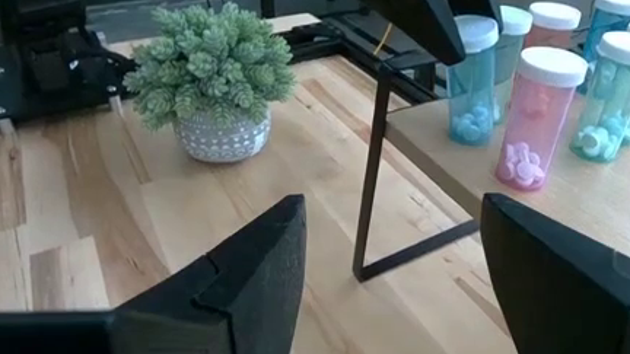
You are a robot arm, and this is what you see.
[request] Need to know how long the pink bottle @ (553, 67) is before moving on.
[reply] 6.4 cm
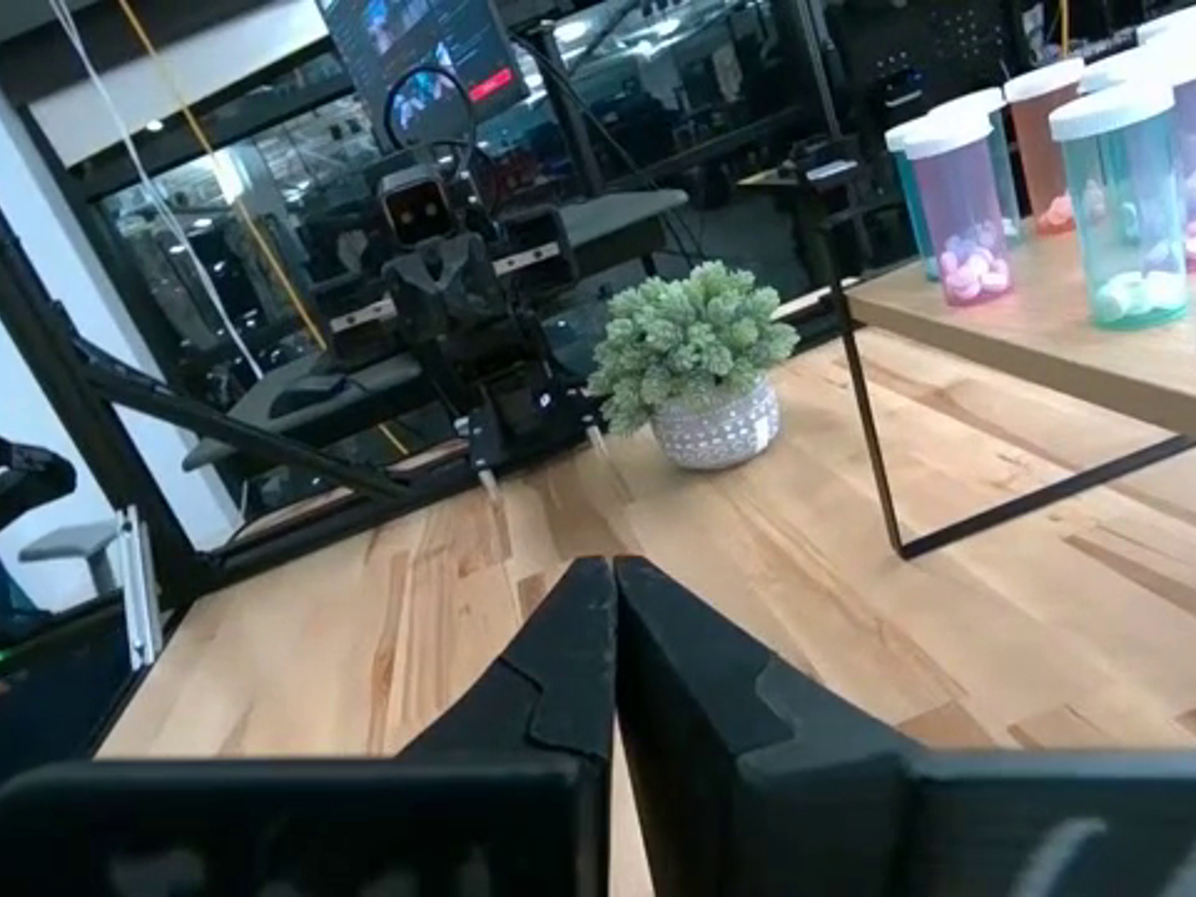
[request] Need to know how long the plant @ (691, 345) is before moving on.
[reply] 13.0 cm
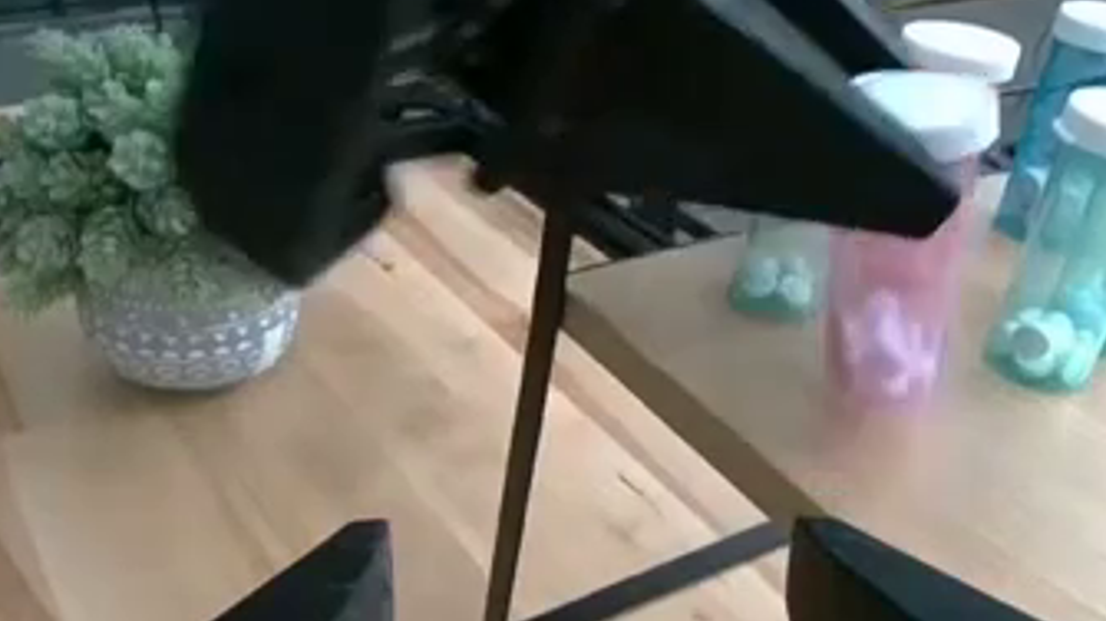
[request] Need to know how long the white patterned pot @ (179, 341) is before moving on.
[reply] 8.1 cm
